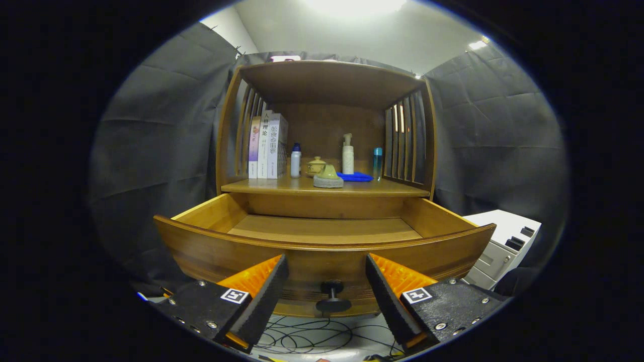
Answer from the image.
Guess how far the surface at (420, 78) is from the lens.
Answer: I'd say 12.2 inches.
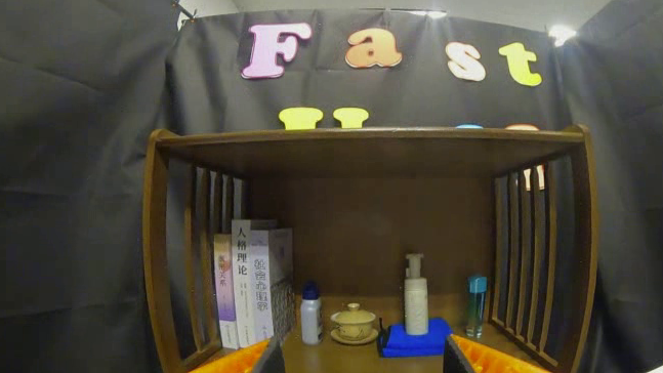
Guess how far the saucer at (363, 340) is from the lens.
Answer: I'd say 21.2 inches.
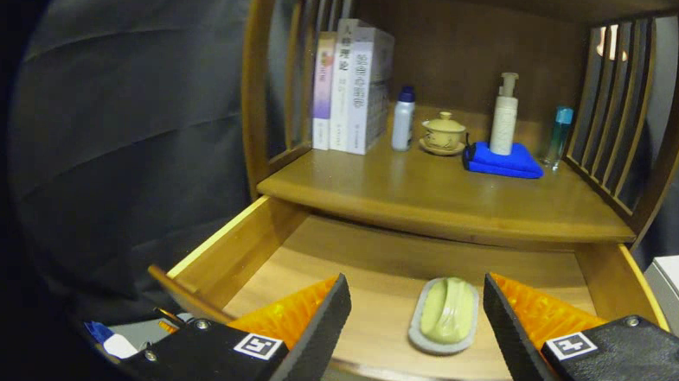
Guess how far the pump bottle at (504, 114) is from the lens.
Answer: I'd say 17.2 inches.
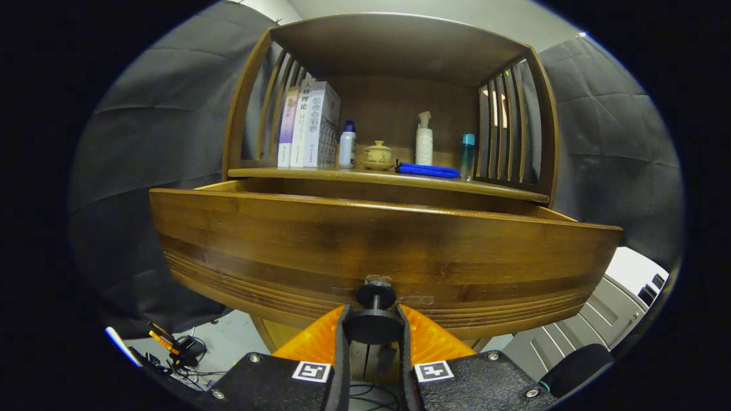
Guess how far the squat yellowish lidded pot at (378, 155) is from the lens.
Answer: I'd say 19.4 inches.
